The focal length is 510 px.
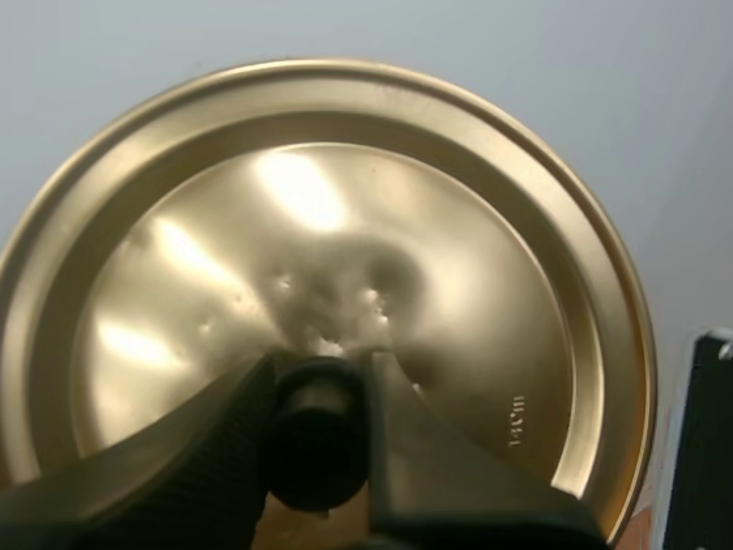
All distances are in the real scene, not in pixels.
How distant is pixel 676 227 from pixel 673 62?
0.148m

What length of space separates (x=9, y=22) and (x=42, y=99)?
43 mm

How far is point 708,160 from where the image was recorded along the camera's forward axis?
0.446 m

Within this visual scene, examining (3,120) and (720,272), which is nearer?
(3,120)

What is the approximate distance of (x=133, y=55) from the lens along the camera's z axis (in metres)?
0.307

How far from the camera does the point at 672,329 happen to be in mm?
505

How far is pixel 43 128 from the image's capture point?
0.308m

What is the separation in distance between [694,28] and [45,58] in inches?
18.69

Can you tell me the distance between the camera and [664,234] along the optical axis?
1.509 ft

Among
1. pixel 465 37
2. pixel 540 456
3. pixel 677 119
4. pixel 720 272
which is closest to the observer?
pixel 540 456

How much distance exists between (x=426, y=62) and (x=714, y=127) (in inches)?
11.02

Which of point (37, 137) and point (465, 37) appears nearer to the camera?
point (37, 137)

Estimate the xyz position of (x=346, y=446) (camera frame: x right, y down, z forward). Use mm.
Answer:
(-4, 38, 113)

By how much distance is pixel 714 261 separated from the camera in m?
0.489

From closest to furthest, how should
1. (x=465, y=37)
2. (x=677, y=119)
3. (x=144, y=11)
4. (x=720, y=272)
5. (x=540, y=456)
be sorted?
(x=540, y=456), (x=144, y=11), (x=465, y=37), (x=677, y=119), (x=720, y=272)

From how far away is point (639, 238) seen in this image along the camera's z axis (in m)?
0.453

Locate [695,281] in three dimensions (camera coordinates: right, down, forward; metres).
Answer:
(0.326, 0.007, 0.491)

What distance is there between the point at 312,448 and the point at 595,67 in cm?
38.9

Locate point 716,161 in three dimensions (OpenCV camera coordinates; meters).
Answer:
(0.320, -0.104, 0.448)

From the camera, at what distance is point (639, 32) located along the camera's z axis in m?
0.386

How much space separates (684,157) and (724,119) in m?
0.050

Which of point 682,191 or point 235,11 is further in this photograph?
point 682,191

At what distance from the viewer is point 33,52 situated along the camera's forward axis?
29.7cm
